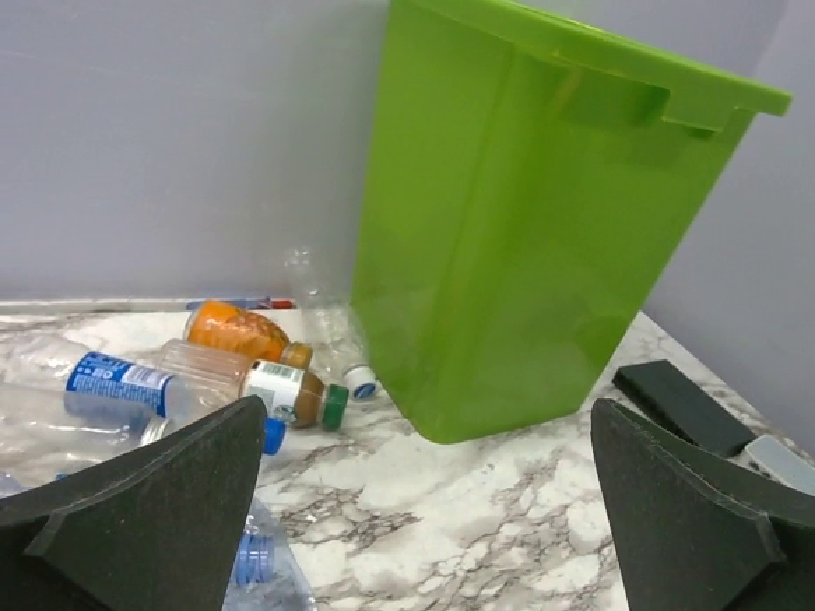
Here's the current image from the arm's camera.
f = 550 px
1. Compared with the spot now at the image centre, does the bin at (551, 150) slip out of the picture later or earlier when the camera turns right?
later
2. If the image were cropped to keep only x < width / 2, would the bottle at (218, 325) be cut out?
no
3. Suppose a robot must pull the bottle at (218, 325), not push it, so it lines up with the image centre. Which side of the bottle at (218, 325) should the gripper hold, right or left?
right
